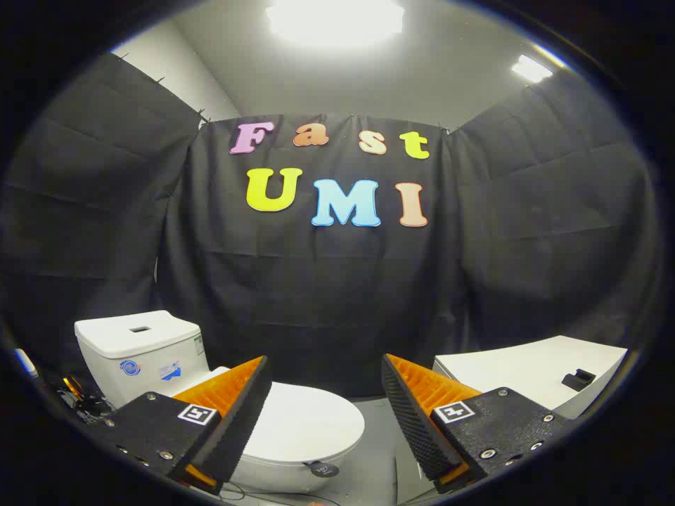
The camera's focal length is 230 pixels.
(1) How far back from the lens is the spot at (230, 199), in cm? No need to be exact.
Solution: about 112 cm
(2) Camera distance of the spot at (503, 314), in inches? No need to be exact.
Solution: about 33 in
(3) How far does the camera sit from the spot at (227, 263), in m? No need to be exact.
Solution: about 1.08 m
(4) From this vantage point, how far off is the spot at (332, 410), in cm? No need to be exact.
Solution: about 41 cm
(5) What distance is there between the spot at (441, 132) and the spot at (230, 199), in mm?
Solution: about 1452 mm
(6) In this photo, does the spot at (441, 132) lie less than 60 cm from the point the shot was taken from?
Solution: no
